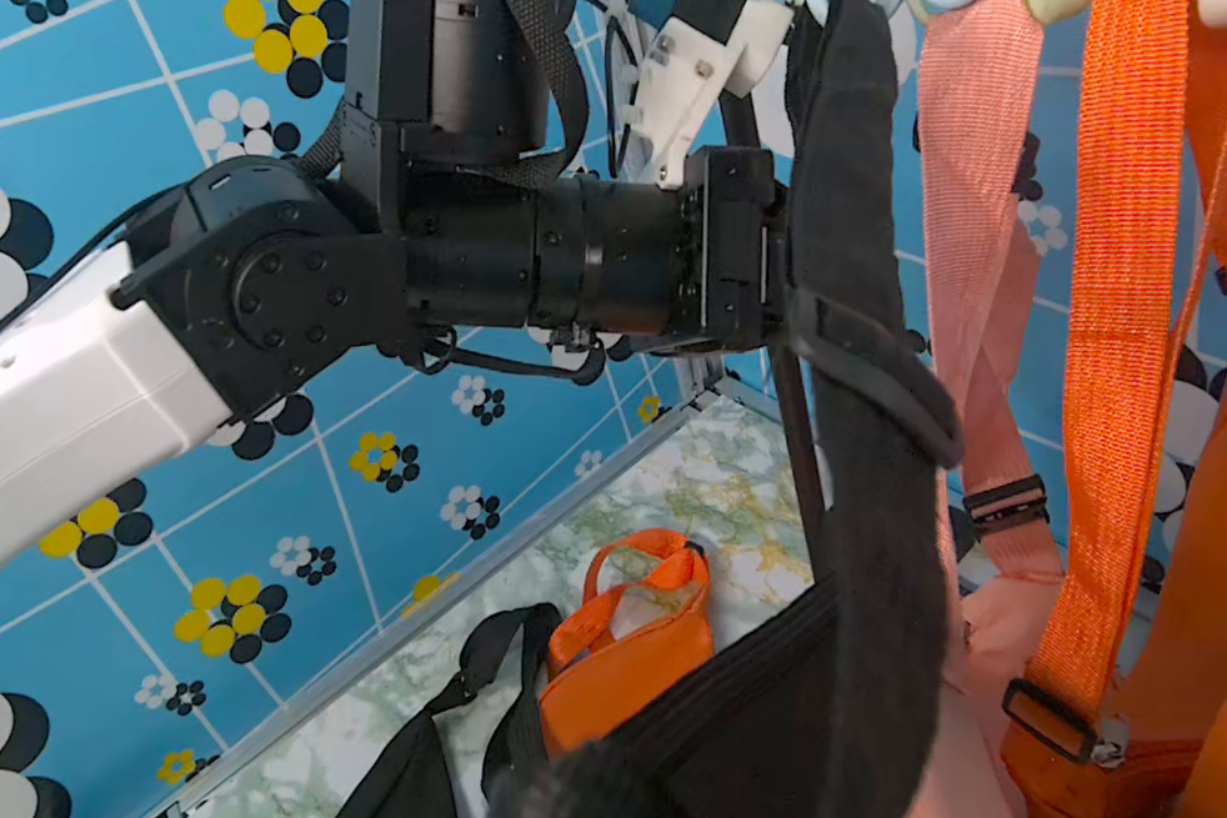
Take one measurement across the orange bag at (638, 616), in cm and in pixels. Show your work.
Real size ≈ 16.4 cm
Endpoints: (550, 683), (707, 565)
Apparent size = √((707 - 550)² + (683 - 565)²) = 196 px
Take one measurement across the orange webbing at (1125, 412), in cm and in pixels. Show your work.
Real size ≈ 22.8 cm
Endpoints: (1075, 711), (1191, 20)
Apparent size = √((1191 - 1075)² + (711 - 20)²) = 701 px
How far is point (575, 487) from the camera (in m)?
0.835
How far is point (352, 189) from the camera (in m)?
0.296
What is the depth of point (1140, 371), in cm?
26.0
